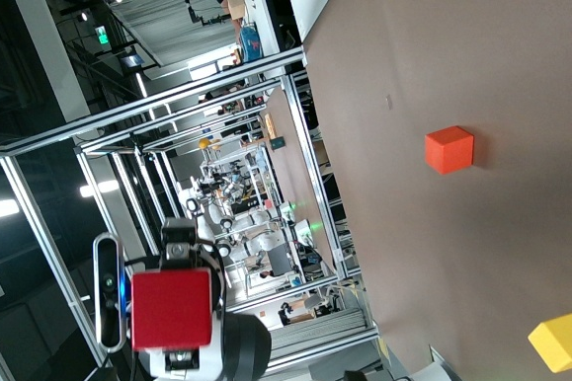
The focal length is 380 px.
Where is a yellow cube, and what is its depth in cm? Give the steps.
Location: (550, 338)
Edges: (550, 320), (550, 369)
Size in the image = 369 - 320 = 49 px
True size ≈ 6.2 cm
Distance = focal length × true size / size in the image = 380 × 6.2 / 49 = 48.1 cm
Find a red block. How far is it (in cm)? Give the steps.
Location: (449, 145)
Edges: (449, 127), (449, 172)
Size in the image = 172 - 127 = 45 px
True size ≈ 6.7 cm
Distance = focal length × true size / size in the image = 380 × 6.7 / 45 = 56.6 cm
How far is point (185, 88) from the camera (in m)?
1.38
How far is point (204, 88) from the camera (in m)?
1.39
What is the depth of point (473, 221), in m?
0.62
